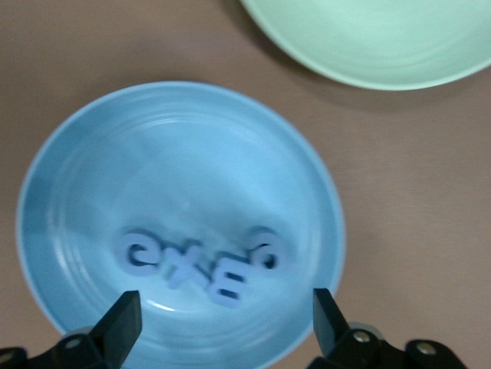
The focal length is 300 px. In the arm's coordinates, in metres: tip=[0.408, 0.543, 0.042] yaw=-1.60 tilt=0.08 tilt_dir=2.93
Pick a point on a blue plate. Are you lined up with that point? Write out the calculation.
Blue plate: pixel (186, 167)
Where the gripper would land: (232, 255)
Error right in the image ≈ -0.030 m
Error up in the image ≈ 0.063 m
Image right, in the arm's axes = (cos(yaw), sin(yaw)) = (cos(-1.60), sin(-1.60)) = (-0.029, -1.000)
Image up, in the arm's axes = (-sin(yaw), cos(yaw)) = (1.000, -0.029)
Move = error right × image right + error up × image up = -0.030 × (-0.029, -1.000) + 0.063 × (1.000, -0.029) = (0.064, 0.028) m
Target = tip + move = (0.408, 0.543) + (0.064, 0.028) = (0.472, 0.571) m
Distance to move = √(0.064² + 0.028²) = 0.070 m
Lined up (within 0.02 m)? 0.070 ≥ 0.02, so no
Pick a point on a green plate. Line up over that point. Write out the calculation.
Green plate: pixel (374, 44)
Where the gripper would land: (232, 255)
Error right in the image ≈ 0.093 m
Error up in the image ≈ 0.142 m
Image right, in the arm's axes = (cos(yaw), sin(yaw)) = (cos(-1.60), sin(-1.60)) = (-0.029, -1.000)
Image up, in the arm's axes = (-sin(yaw), cos(yaw)) = (1.000, -0.029)
Move = error right × image right + error up × image up = 0.093 × (-0.029, -1.000) + 0.142 × (1.000, -0.029) = (0.139, -0.097) m
Target = tip + move = (0.408, 0.543) + (0.139, -0.097) = (0.547, 0.446) m
Distance to move = √(0.139² + (-0.097)²) = 0.169 m
Lined up before moving (within 0.02 m)? 0.169 ≥ 0.02, so no
